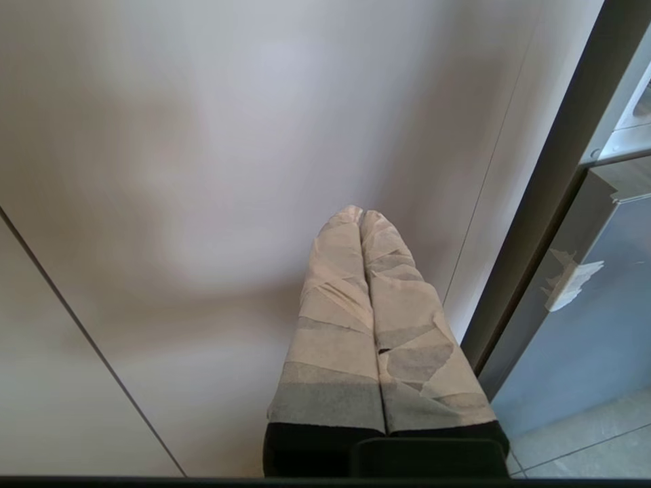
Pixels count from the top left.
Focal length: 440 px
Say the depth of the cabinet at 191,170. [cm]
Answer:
37.8 centimeters
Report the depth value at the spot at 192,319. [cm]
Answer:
51.7 centimeters
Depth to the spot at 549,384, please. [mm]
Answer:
871 millimeters
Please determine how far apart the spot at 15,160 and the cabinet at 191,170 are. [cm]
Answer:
12.7 centimeters
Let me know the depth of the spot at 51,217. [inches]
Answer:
14.4 inches
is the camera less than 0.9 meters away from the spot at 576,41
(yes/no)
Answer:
yes
